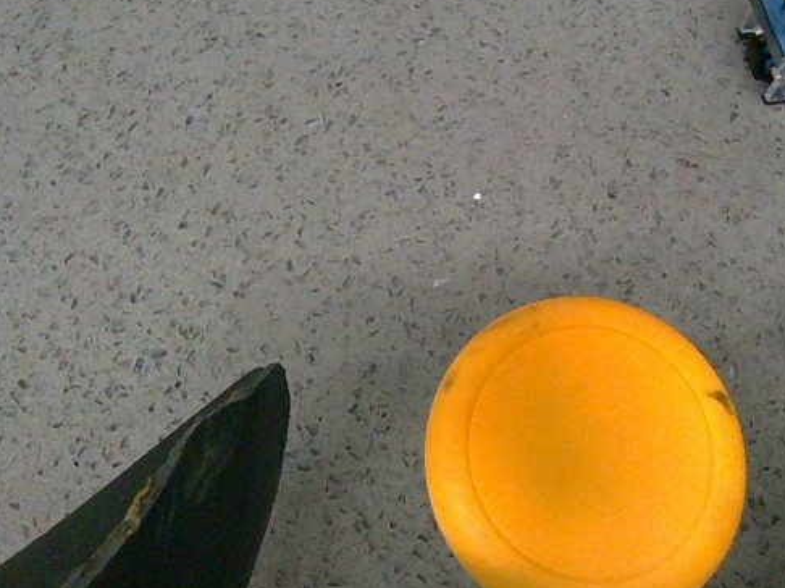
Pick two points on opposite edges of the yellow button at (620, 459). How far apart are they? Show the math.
Actual size ≈ 3.8 cm
Endpoints: (425, 459), (743, 459)
Apparent size = 743 - 425 = 318 px
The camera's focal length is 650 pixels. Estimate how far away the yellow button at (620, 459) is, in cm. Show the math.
Depth = focal length × actual size / apparent size = 650 × 3.8 / 318 = 7.8 cm
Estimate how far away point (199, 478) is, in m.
0.074
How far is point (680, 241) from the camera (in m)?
0.170
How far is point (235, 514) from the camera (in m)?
0.082
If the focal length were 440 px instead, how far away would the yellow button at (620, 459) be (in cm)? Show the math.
Depth = focal length × actual size / apparent size = 440 × 3.8 / 318 = 5.3 cm
